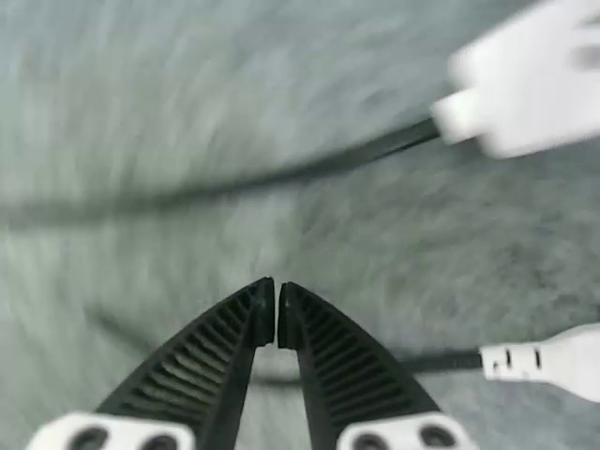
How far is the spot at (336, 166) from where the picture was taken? Around 12.6 cm
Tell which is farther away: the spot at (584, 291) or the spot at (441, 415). The spot at (584, 291)
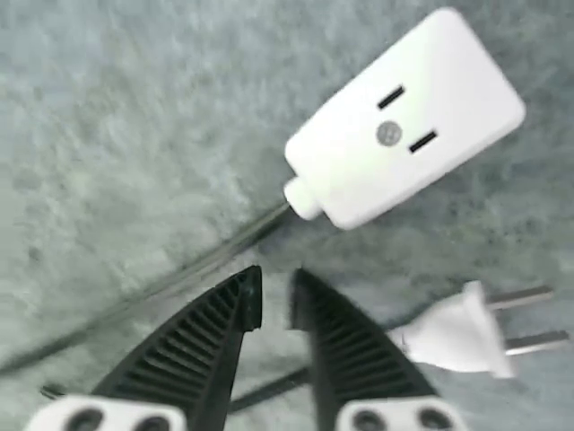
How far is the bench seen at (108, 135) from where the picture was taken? Around 13.4 cm
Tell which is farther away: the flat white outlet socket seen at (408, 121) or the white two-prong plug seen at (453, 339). The white two-prong plug
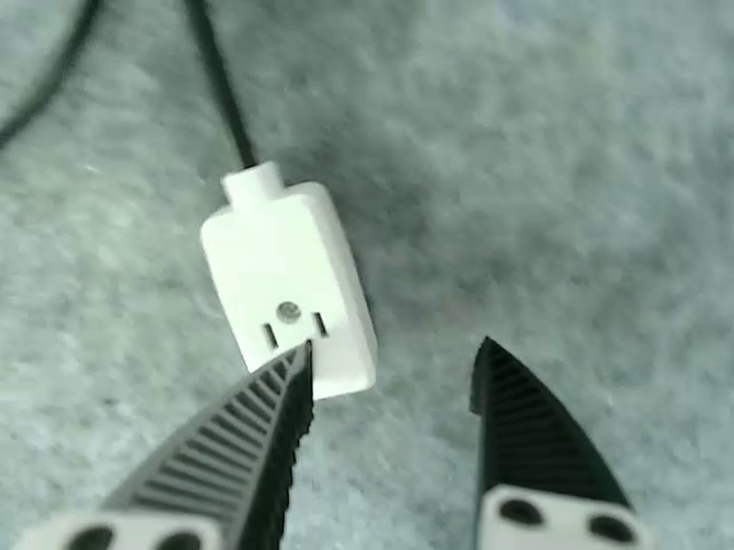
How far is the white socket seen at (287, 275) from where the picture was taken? Around 11.8 cm
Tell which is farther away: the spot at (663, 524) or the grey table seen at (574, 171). The spot at (663, 524)
